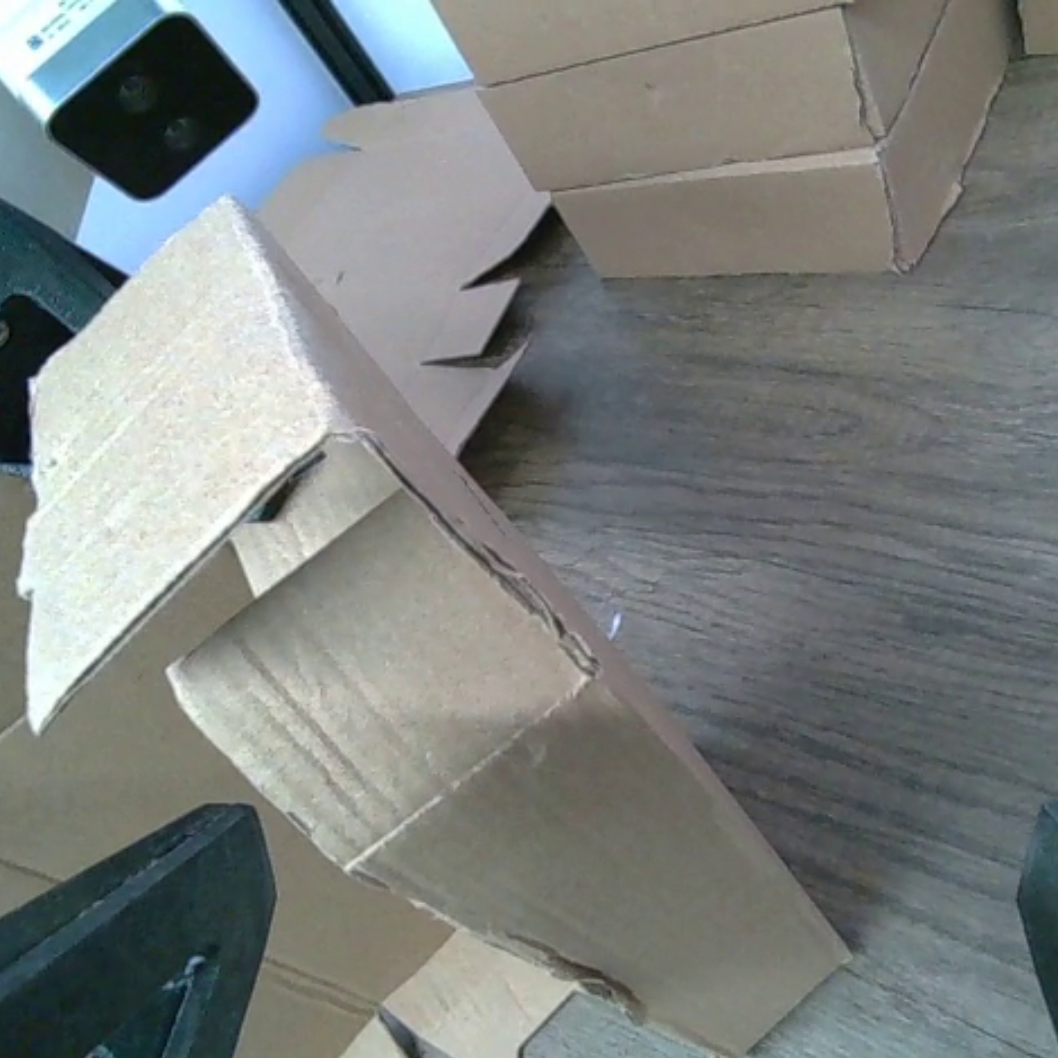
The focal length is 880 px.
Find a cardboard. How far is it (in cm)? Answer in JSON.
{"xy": [808, 84], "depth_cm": 34.9}
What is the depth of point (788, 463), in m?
0.374
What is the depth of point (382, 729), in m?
0.123
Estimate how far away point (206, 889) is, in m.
0.083
